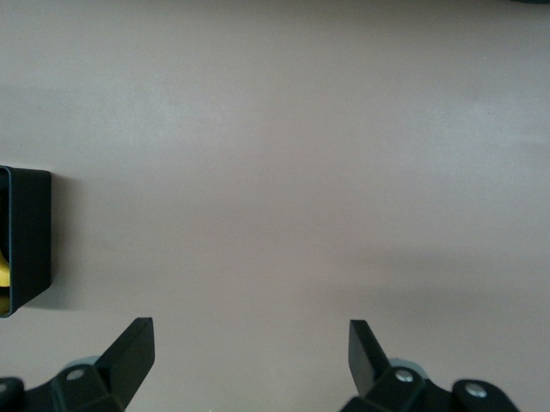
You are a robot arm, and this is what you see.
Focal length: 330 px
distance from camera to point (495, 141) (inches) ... 22.6
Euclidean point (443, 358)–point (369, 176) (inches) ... 14.5
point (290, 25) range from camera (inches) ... 22.1
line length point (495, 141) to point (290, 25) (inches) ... 16.1
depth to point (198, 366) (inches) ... 24.6
